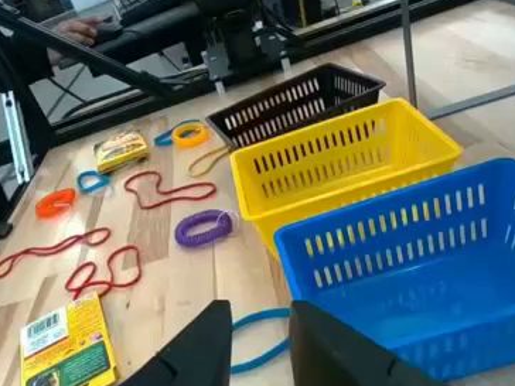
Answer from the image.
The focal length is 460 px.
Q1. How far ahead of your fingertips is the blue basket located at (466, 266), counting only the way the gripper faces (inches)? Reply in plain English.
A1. Measured along the approach axis, the fingertips are short of the blue basket located at (466, 266) by 6.9 in.

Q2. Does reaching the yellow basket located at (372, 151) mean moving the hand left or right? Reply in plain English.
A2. Relative to the gripper, the yellow basket located at (372, 151) is on the right.

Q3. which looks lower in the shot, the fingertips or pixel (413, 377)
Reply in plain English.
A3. In the shot, pixel (413, 377) appears lower than the fingertips.

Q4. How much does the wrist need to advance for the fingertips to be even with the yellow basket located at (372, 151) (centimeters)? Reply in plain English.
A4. Along where the gripper points, the separation between its tips and the yellow basket located at (372, 151) is 31.2 cm.

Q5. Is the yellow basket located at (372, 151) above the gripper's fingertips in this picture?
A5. Yes.

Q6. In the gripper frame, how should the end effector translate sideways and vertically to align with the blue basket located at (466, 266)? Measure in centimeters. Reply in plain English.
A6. In the gripper's own frame, pointing the fingers straight at the blue basket located at (466, 266) calls for a shift of 15.0 cm to the right and 6.4 cm down.

